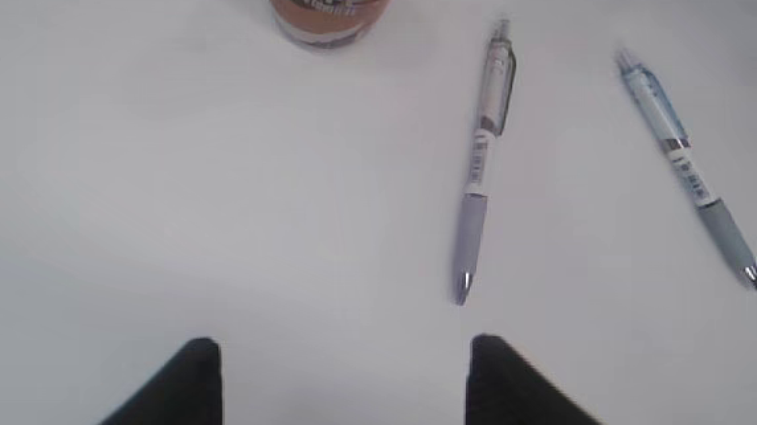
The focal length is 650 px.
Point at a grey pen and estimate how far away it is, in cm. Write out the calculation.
Location: (499, 68)
Endpoints: (457, 301), (508, 21)
Apparent span = √((508 − 457)² + (301 − 21)²) = 285 px
Physical span ≈ 14.2 cm
Depth = focal length × physical span ÷ apparent span = 650 × 14.2 ÷ 285 = 32.4 cm
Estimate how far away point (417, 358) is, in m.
0.302
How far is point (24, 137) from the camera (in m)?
0.278
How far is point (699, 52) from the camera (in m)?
0.348
